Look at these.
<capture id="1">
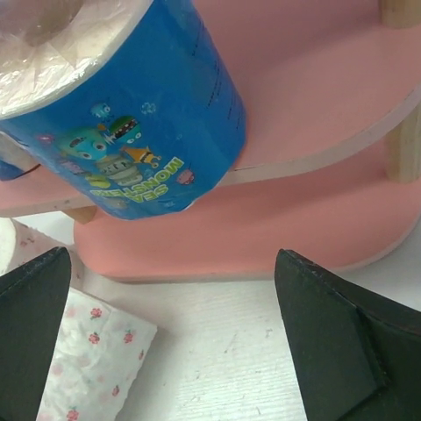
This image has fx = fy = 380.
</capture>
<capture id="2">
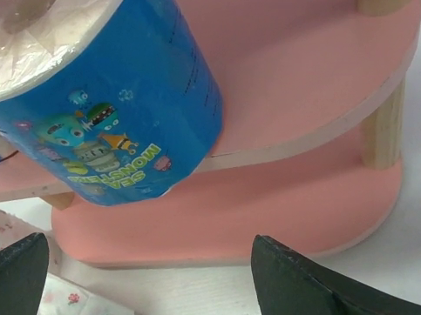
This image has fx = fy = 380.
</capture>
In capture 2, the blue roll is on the left.
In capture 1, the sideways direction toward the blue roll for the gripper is left.
